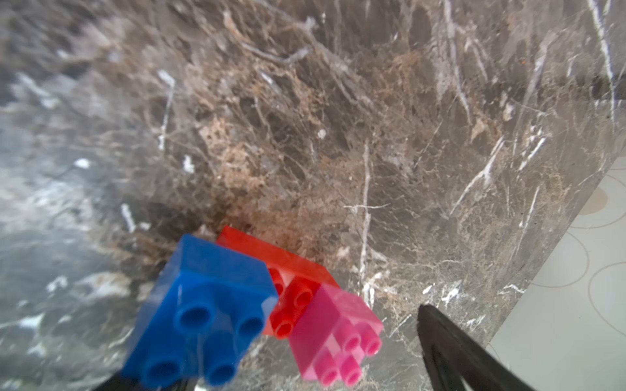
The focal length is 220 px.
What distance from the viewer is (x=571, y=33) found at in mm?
169

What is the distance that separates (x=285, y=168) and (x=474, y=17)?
13.2 cm

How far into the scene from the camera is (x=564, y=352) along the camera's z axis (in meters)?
0.328

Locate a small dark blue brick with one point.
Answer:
[209,291]

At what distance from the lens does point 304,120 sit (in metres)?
0.097

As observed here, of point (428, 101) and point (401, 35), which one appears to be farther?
point (428, 101)

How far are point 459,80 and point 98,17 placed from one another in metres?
0.165

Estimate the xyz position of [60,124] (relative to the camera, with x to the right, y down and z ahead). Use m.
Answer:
(-0.074, -0.019, 0.065)

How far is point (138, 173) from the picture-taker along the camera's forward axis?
7.7 cm

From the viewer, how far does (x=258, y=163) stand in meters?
0.094

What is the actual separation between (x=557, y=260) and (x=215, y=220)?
1.729 ft

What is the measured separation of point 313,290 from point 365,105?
3.41 inches

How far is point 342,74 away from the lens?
0.098 metres

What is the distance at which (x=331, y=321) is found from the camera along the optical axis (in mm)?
91

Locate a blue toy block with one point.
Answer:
(237, 304)

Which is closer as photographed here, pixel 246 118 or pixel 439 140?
pixel 246 118

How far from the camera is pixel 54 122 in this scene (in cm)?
6.4

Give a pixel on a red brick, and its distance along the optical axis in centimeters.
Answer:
(272,257), 9.6 centimeters

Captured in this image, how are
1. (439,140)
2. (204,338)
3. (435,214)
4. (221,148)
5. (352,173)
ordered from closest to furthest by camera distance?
(204,338), (221,148), (352,173), (439,140), (435,214)

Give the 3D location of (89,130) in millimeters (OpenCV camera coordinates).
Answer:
(-69, -19, 68)

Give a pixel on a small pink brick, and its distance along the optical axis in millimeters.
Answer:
[335, 317], 91 millimeters
